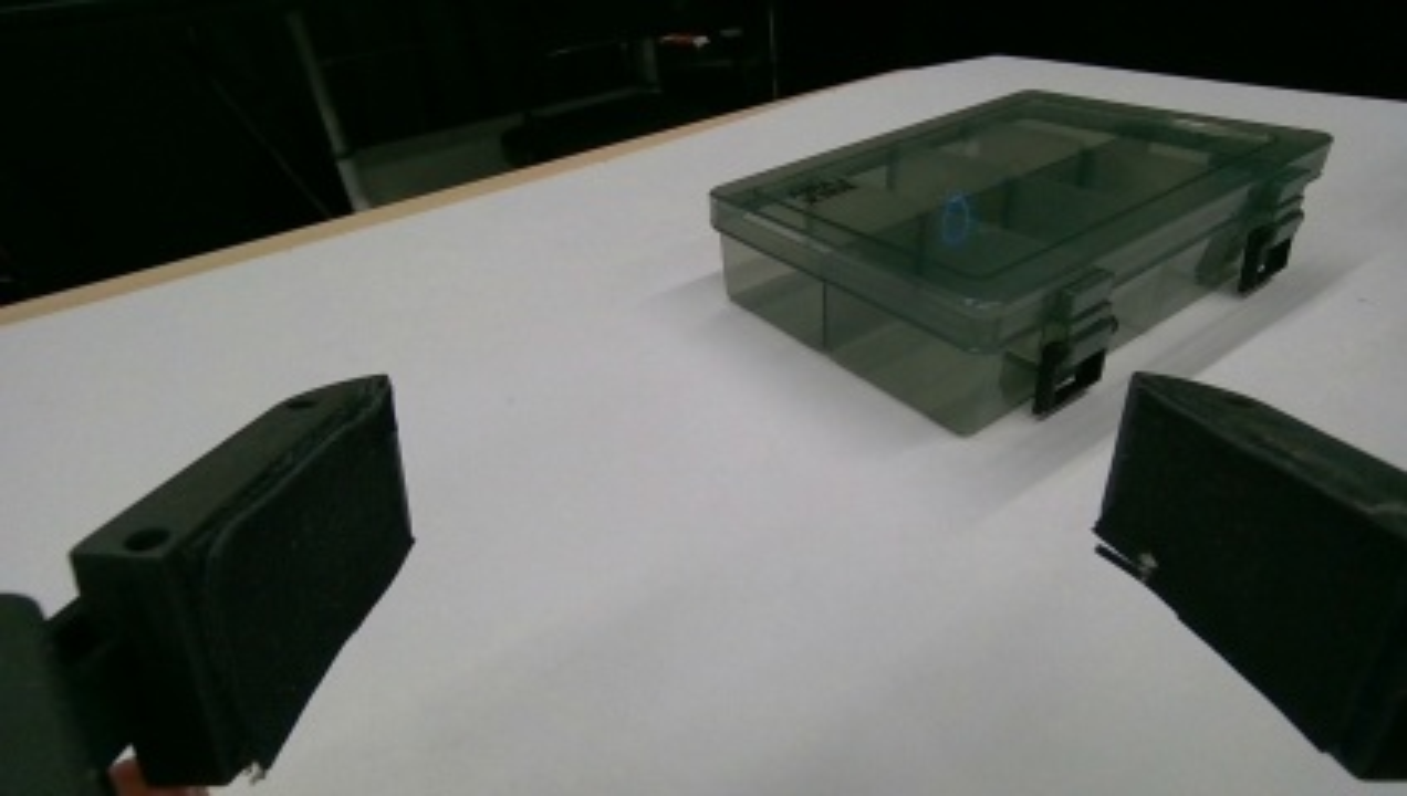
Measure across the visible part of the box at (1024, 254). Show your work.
True span ≈ 21.3 cm
Edge pixels: (782, 330), (1324, 162)
Apparent span = √((1324 - 782)² + (330 - 162)²) = 567 px
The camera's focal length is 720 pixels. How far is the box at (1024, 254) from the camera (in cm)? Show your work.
Distance from the camera = focal length × true span / apparent span = 720 × 21.3 / 567 = 27.0 cm
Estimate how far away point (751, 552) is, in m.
0.190
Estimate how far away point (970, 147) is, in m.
0.345
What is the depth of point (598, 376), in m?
0.267
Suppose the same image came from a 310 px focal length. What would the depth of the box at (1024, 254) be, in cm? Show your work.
Distance from the camera = focal length × true span / apparent span = 310 × 21.3 / 567 = 11.6 cm
